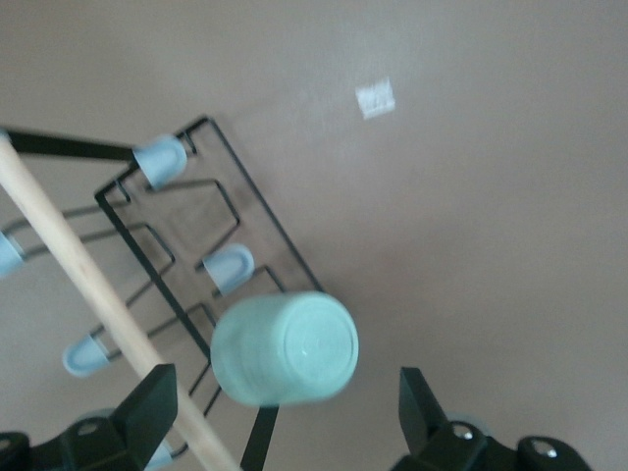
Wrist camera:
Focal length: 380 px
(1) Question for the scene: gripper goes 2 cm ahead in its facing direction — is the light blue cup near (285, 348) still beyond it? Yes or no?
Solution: yes
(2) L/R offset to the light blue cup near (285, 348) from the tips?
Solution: 0.6 cm left
